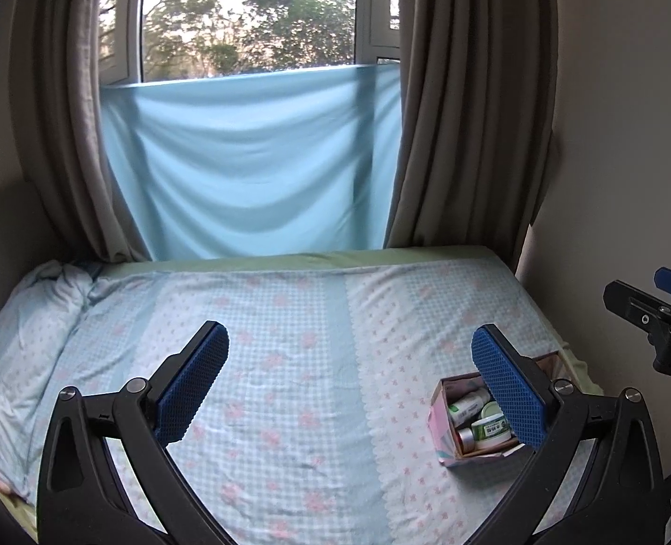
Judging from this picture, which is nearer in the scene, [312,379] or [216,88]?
[312,379]

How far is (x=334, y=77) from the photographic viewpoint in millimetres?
839

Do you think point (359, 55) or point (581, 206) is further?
point (359, 55)

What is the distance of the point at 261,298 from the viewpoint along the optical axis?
2.737 feet

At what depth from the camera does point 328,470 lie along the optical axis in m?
0.467

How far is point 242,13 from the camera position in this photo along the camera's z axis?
674mm

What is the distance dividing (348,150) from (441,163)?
1.172 feet

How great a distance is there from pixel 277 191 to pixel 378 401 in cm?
84.1

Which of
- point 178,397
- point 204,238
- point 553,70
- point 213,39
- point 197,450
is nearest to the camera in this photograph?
point 178,397

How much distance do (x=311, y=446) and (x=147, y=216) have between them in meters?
1.139

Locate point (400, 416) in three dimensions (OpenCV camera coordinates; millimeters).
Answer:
(133, 312, 556)

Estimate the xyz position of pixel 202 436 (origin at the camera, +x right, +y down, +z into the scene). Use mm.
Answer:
(-286, 359, 503)

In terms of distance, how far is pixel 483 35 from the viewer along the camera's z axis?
56.9cm

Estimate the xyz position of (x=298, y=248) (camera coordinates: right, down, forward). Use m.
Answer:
(-0.159, -0.102, 1.244)

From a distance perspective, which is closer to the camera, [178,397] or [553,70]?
[178,397]

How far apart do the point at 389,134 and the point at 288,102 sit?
391 millimetres

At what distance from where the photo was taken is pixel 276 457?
1.593 feet

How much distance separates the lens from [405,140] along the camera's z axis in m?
0.825

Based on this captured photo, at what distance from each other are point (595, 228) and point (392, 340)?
28.60 inches

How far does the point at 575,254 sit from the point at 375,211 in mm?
795

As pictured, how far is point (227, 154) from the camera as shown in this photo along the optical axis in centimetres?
97.3

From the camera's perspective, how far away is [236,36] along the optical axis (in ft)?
2.382

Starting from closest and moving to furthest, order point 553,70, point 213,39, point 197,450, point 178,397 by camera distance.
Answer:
1. point 178,397
2. point 197,450
3. point 553,70
4. point 213,39
